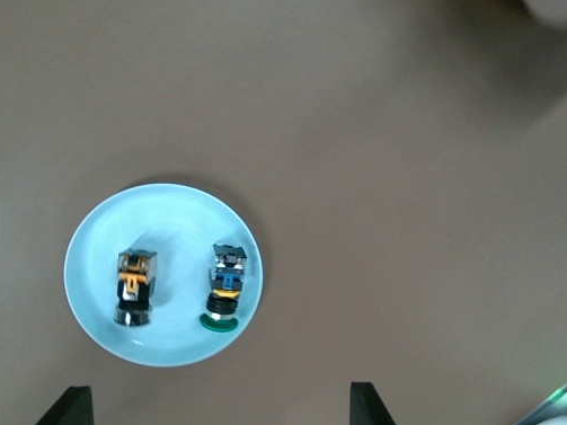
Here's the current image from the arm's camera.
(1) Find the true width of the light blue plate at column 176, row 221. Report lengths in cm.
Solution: 19 centimeters
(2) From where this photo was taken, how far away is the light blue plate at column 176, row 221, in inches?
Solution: 16 inches
